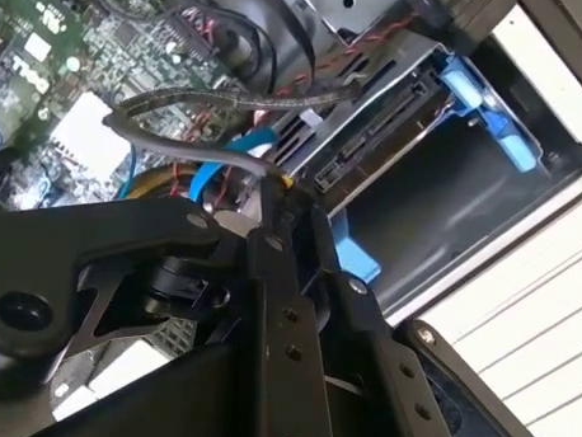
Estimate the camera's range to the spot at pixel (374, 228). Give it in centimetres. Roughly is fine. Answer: Close to 28cm.
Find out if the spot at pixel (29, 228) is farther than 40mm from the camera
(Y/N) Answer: Y
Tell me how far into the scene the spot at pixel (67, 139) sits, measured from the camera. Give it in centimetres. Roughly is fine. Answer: Roughly 33cm.
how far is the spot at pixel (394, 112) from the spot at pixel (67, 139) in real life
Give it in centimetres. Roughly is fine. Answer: I'd say 23cm.
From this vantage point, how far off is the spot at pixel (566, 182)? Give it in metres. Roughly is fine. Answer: The depth is 0.18m.
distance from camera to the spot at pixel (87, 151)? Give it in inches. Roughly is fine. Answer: 13in or so.
